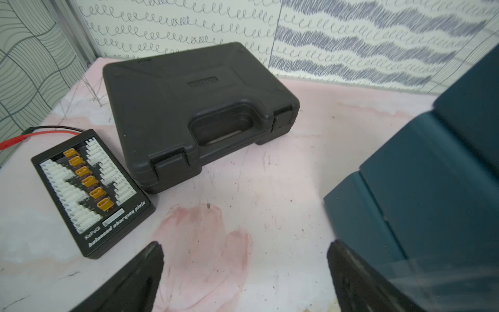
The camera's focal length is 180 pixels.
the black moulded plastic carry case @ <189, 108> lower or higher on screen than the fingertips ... Higher.
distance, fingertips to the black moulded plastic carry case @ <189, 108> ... 0.17 m.
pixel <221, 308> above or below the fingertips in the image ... Below.
